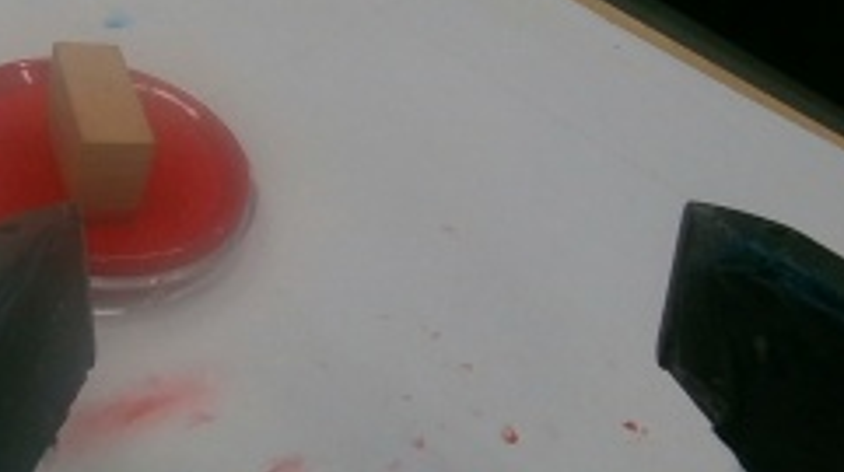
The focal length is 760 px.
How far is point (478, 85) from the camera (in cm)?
31.3
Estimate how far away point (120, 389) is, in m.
0.156
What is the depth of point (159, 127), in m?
0.199
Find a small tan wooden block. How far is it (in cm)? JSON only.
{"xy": [99, 124], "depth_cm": 15.5}
